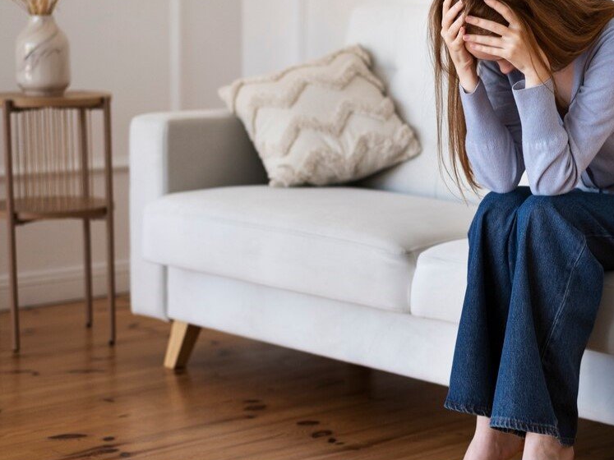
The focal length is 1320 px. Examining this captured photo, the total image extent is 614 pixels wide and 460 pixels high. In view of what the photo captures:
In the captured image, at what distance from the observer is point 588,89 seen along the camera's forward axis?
2.26m

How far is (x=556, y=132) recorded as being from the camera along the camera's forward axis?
2.25 m

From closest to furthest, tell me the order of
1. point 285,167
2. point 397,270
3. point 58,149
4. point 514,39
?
point 514,39 < point 397,270 < point 285,167 < point 58,149

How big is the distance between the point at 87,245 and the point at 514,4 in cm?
189

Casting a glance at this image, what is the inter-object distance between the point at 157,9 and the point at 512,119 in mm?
2097

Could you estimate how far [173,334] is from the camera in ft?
11.0

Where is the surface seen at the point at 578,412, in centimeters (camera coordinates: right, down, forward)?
(50, 34, 241)

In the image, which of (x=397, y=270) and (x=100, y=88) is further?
(x=100, y=88)

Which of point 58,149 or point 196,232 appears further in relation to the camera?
point 58,149

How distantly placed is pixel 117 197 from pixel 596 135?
235 cm

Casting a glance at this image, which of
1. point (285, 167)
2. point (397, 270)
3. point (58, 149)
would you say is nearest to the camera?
point (397, 270)

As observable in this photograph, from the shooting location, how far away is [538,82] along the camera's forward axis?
2.25 m

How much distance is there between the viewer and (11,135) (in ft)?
12.1

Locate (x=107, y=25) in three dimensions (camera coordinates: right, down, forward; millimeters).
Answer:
(-623, -641, 4168)

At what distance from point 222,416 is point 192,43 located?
1810 millimetres

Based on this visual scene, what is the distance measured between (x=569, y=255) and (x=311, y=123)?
1.20 metres

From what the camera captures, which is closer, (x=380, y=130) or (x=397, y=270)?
(x=397, y=270)

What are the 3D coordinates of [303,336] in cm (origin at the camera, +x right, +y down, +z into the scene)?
(-1, 24, 297)

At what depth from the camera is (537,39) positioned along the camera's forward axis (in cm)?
224

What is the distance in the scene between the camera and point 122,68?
13.9 ft

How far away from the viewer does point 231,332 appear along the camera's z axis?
10.3 ft

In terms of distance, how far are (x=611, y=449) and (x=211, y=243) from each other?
1.01m

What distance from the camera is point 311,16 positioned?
4319mm
